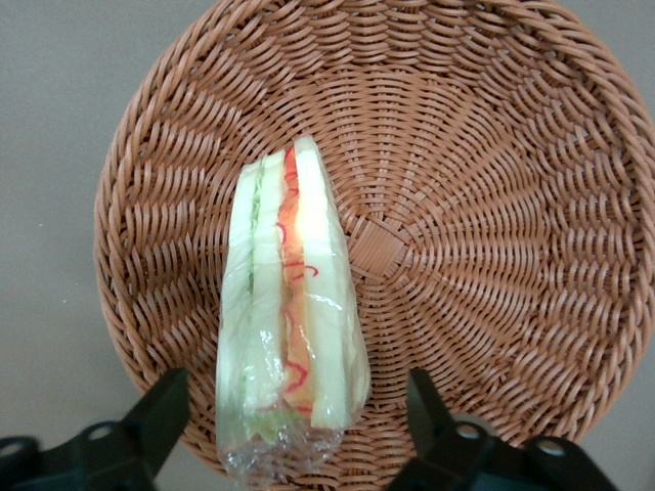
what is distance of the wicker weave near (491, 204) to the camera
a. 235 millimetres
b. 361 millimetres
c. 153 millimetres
a.
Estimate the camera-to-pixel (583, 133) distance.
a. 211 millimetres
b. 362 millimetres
a.
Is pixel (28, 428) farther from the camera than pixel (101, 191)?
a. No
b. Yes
b.
